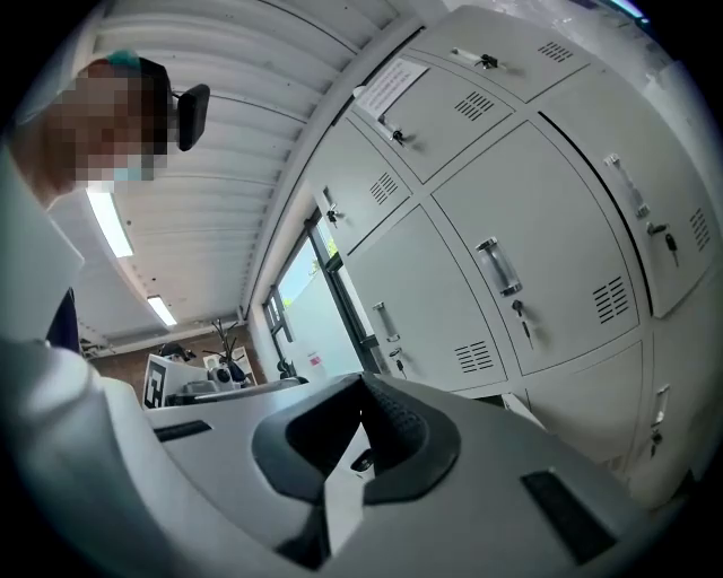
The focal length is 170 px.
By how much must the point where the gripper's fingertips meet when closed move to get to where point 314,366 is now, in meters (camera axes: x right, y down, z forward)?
(-0.409, 0.590, 1.244)

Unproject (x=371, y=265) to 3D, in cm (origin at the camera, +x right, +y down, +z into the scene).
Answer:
(2.0, -6.6, 45.0)

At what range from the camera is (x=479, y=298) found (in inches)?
11.27

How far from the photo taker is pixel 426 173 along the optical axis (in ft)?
1.016

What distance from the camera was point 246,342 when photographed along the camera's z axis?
3.515 metres

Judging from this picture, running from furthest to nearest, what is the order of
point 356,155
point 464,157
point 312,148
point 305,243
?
point 305,243, point 312,148, point 356,155, point 464,157

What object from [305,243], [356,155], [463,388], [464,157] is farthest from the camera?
[305,243]

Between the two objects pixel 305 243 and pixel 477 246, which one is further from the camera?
pixel 305 243

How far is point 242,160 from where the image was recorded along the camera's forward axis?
3.691 ft

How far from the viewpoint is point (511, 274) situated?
0.795 ft

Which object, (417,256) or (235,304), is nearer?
(417,256)

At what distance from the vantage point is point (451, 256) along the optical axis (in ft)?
1.021

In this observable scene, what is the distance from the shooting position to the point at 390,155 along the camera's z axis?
1.164ft

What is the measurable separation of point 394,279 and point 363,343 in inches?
47.98

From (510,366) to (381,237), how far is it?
40.2 cm

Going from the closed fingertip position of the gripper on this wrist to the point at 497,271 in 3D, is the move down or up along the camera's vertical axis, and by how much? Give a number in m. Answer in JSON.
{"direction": "up", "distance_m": 0.088}

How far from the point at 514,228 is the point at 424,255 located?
0.181 meters

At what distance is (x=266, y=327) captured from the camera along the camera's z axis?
328.7 centimetres

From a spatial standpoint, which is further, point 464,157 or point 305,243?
point 305,243

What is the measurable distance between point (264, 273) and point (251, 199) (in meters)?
1.237

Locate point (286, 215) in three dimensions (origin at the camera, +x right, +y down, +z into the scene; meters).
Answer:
(-0.824, -0.810, 1.643)

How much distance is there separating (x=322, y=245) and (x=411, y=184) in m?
1.553

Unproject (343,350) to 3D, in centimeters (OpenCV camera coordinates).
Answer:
(-21.1, 64.2, 176.6)

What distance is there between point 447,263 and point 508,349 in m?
0.206

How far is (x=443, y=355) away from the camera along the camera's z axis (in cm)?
34.6

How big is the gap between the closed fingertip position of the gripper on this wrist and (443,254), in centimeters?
30.0

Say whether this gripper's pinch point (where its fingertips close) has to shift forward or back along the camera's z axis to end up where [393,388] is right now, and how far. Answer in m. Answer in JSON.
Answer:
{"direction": "back", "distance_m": 0.021}
